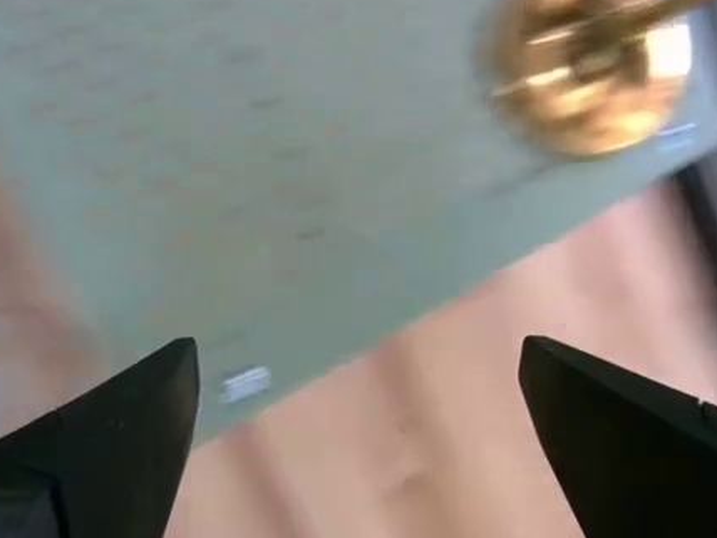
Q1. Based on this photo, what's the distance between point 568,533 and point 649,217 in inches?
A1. 8.3 inches

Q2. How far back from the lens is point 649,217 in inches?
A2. Approximately 14.5 inches.

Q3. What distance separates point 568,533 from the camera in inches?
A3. Approximately 13.8 inches.

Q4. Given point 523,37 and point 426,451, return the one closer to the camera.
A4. I'd say point 523,37.

